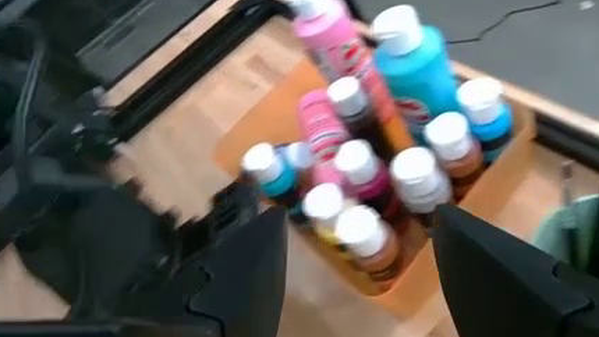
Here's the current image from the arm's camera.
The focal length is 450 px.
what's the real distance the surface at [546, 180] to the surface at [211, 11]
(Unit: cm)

65.3

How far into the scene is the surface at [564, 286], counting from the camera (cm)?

6.4

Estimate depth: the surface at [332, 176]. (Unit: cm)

39.4

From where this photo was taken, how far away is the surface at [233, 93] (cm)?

63.1

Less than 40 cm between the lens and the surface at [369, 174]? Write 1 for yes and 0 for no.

1

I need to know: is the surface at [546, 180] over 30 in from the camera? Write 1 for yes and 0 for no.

0

